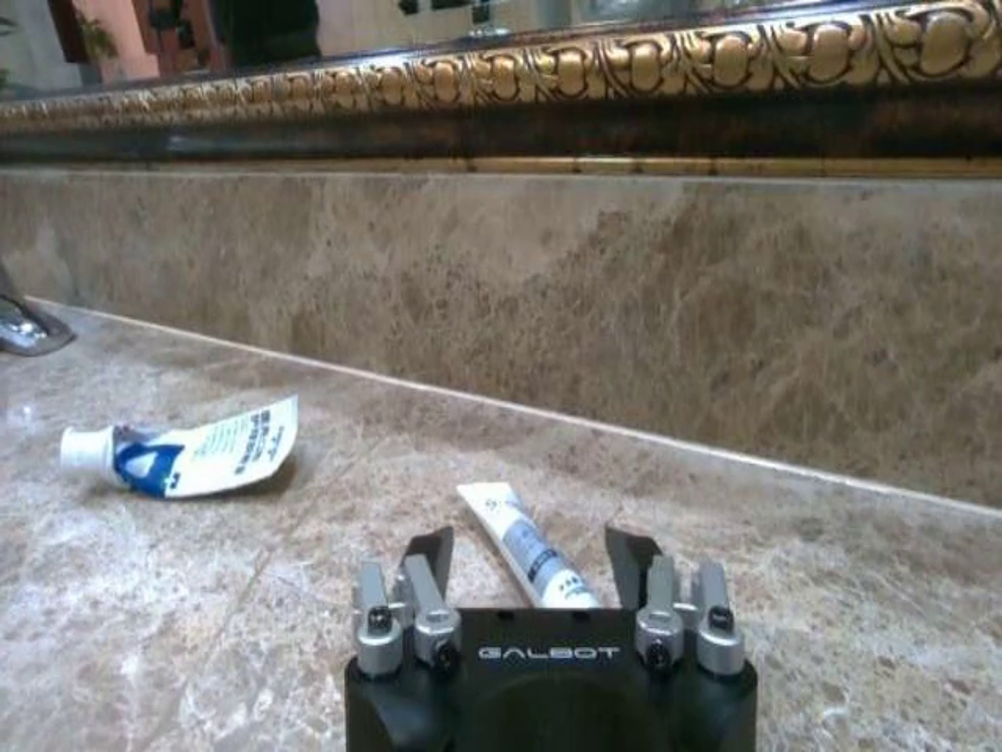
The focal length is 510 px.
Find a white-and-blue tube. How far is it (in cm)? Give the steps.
Location: (188, 451)
Edge pixels: (72, 471), (295, 439)
Size in the image = sqrt((295 - 72)^2 + (471 - 439)^2) = 225 px
Real size: about 14.6 cm
Depth = focal length * real size / size in the image = 510 * 14.6 / 225 = 33.1 cm
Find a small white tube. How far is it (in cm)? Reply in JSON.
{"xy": [522, 541], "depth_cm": 24.6}
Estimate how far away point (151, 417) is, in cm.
41.2
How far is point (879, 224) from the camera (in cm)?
24.1
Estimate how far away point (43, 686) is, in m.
0.234
